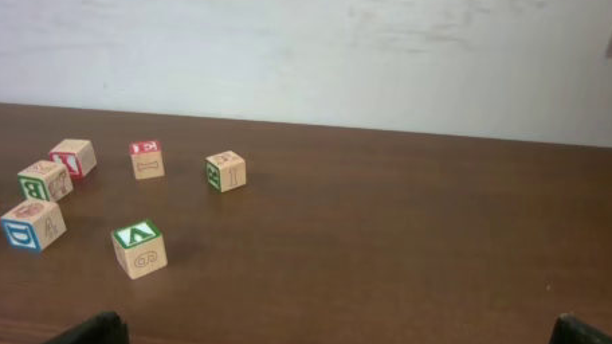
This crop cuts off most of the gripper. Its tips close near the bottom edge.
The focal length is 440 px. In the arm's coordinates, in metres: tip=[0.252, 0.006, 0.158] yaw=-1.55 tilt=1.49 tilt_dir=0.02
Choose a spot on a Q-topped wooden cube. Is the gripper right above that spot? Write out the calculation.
Q-topped wooden cube: pixel (224, 164)
Where the gripper would land: below the picture
Offset right in the picture ~ -0.110 m
Offset up in the picture ~ 0.332 m
Picture right, in the arm's axes = (cos(yaw), sin(yaw)) = (cos(-1.55), sin(-1.55)) = (0.021, -1.000)
Picture up, in the arm's axes = (-sin(yaw), cos(yaw)) = (1.000, 0.021)
Move = offset right * picture right + offset up * picture up = -0.110 * (0.021, -1.000) + 0.332 * (1.000, 0.021) = (0.330, 0.117) m
New position = tip + move = (0.252, 0.006) + (0.330, 0.117) = (0.582, 0.123) m
Length of the move = sqrt(0.330**2 + 0.117**2) = 0.350 m
Lined up (within 0.02 m)? 0.350 >= 0.02, so no
